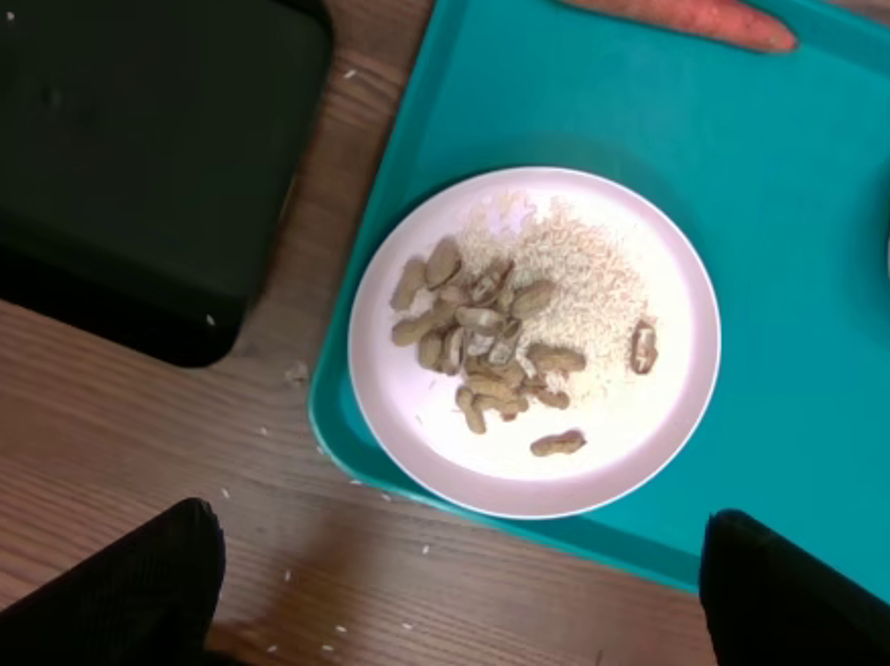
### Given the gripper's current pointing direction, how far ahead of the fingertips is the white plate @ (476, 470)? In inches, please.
8.5 in

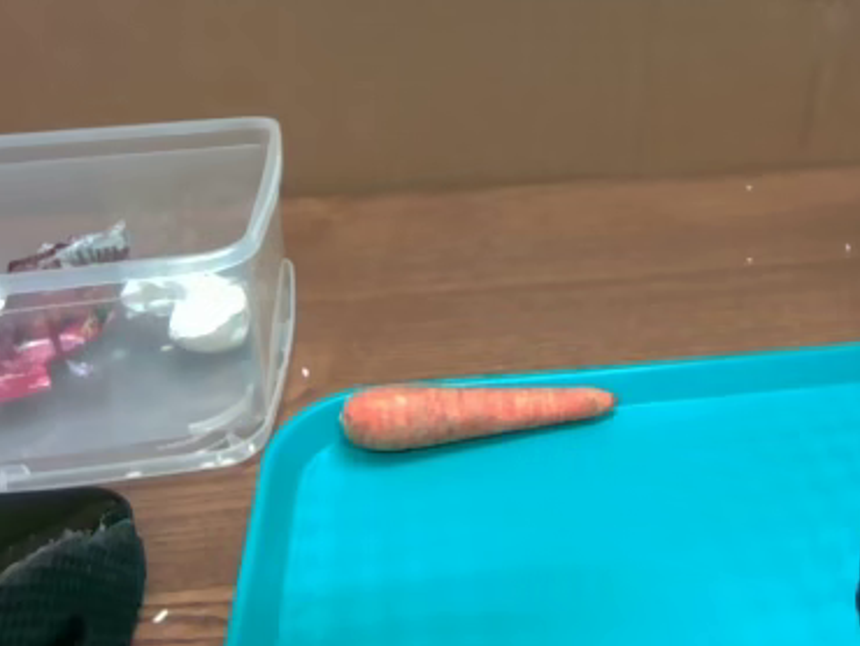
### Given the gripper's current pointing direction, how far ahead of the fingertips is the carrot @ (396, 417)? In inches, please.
7.9 in

